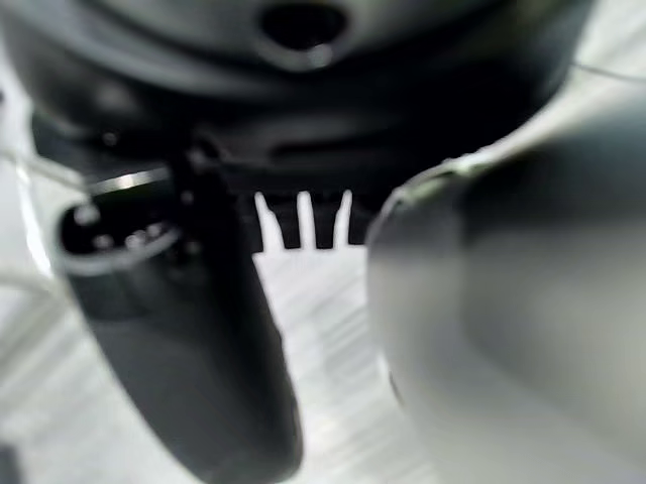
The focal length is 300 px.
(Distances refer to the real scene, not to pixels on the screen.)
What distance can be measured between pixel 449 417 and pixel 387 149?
155 millimetres

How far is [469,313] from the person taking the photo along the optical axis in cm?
13.5

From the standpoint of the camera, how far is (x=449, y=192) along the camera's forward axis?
161 mm

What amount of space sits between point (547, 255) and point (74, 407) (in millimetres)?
1232

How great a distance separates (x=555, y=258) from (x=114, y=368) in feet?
0.46

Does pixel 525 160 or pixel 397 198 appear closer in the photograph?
pixel 525 160

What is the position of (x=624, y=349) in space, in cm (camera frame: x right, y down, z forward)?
(9.5, 3.0, 9.4)

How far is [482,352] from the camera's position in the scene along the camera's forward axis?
0.13 meters

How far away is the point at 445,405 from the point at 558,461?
1.91 inches

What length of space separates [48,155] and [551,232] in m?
0.15

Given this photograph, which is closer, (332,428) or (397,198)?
(397,198)

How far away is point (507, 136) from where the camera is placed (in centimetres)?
6.4

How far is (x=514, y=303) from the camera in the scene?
119 millimetres

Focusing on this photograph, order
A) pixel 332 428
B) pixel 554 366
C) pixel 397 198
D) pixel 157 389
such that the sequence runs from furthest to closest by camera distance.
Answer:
pixel 332 428, pixel 397 198, pixel 554 366, pixel 157 389

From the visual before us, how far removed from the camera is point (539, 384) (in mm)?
113

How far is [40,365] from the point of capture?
3.208ft

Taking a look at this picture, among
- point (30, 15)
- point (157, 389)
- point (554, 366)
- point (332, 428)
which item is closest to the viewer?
point (30, 15)

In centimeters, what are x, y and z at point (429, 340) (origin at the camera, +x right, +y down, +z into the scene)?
(5.6, 4.6, 15.8)

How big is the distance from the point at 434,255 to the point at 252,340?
119 mm

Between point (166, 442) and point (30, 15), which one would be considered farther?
point (166, 442)

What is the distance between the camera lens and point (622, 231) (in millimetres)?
101

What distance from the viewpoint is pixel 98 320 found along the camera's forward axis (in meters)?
0.06

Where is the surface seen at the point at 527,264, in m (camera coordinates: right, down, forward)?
(0.080, 0.005, 0.118)
